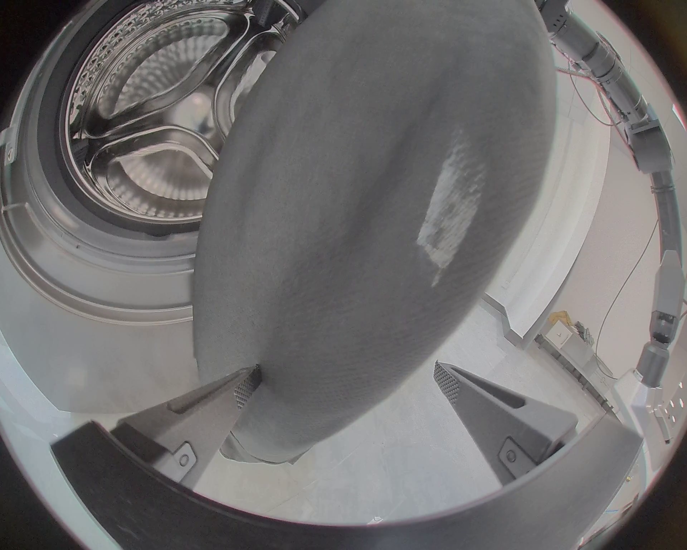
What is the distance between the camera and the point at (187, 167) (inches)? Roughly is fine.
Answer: 11 in
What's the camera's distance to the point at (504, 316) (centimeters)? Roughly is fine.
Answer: 161 cm
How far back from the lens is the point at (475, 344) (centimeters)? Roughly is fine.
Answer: 93 cm
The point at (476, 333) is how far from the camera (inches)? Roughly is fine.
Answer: 42 in
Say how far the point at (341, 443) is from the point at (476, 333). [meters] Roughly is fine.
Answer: 1.19 m
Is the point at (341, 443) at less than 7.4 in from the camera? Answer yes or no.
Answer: no
